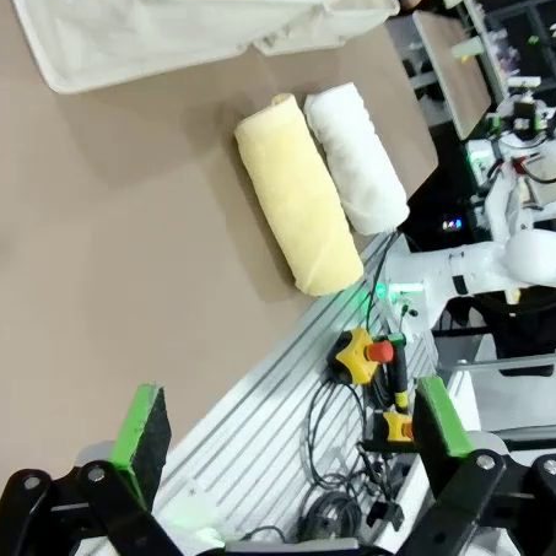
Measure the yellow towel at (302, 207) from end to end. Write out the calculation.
Actual span ≈ 20.8 cm
Endpoints: (260, 111), (339, 290)
Span in the image = √((339 - 260)² + (290 - 111)²) = 196 px
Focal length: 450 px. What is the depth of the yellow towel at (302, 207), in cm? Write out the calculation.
Depth = focal length × actual span / span in the image = 450 × 20.8 / 196 = 47.8 cm
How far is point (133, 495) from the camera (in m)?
0.086
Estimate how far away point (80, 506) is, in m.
0.085
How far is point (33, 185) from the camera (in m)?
0.295
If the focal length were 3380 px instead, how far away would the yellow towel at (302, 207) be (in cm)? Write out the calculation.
Depth = focal length × actual span / span in the image = 3380 × 20.8 / 196 = 358.7 cm
